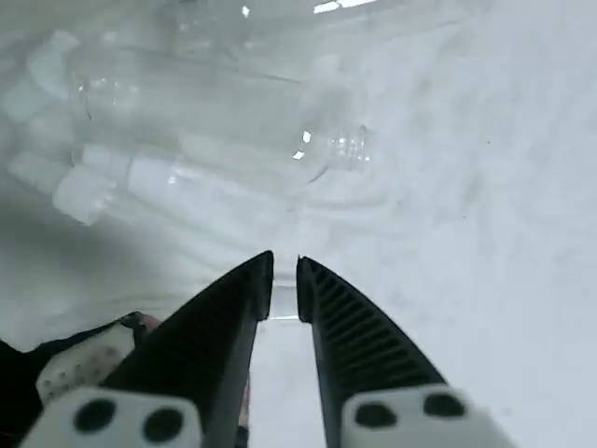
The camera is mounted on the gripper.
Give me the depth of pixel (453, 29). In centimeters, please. about 17 cm
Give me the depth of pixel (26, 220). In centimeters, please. about 21 cm
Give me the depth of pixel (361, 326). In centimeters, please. about 10 cm
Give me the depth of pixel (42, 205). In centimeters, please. about 21 cm
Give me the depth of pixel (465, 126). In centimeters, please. about 19 cm
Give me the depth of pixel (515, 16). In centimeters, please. about 17 cm
